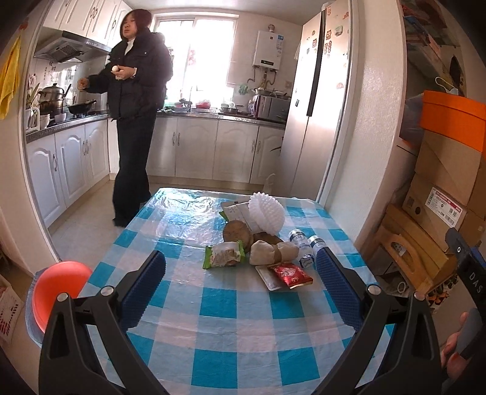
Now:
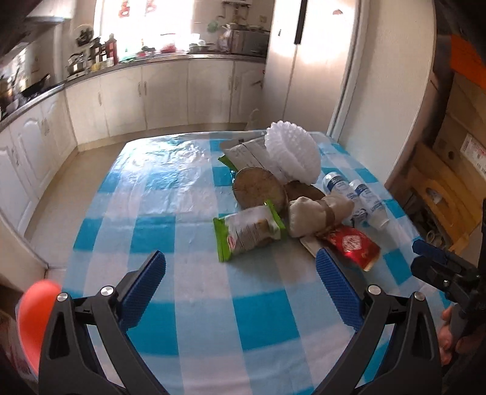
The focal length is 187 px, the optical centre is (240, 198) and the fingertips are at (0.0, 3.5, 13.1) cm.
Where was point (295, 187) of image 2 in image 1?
[262, 236]
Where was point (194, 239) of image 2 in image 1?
[192, 255]
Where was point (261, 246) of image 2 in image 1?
[229, 265]
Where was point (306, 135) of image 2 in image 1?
[276, 203]
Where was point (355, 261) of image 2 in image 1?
[286, 281]
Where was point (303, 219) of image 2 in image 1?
[258, 253]
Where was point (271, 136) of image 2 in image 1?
[252, 201]
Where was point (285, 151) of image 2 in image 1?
[259, 212]
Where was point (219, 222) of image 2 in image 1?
[208, 248]
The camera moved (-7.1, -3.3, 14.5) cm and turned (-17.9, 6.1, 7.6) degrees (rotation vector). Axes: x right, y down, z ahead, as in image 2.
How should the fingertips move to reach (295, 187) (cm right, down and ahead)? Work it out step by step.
Same point in image 1: (262, 236)
Lens distortion: small
Without the rotation = (262, 236) rotated by (17.9, -6.1, -7.6) degrees = (243, 175)
Disparity in x = 243 - 295 = -52 px
Pixels from centre = 243 - 240 = 3 px
Depth = (focal length * move right - pixels from centre * move ahead) / disparity = (187 * (-7.1) - 3 * 14.5) / (-52) = (-1327.7 - 43.5) / (-52) = -1371.2 / (-52) = 26.4 cm
Right of the camera: about 8.0 cm
Down from the camera: about -1.6 cm
From the fingertips = (right, down, depth) - fingertips = (8.0, -1.6, 26.4) - (0.0, 3.5, 13.1) = (8.0, -5.1, 13.3) cm
If I closed now, would that point be between the fingertips? no
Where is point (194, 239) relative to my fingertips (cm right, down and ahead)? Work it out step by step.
Same point in image 1: (192, 255)
Lens distortion: too large to triangulate
Depth: about 21.2 cm
Right of the camera: about -5.4 cm
Down from the camera: about 4.9 cm
From the fingertips = (right, down, depth) - fingertips = (-5.4, 4.9, 21.2) - (0.0, 3.5, 13.1) = (-5.4, 1.4, 8.1) cm
If I closed now, would that point be between the fingertips? no
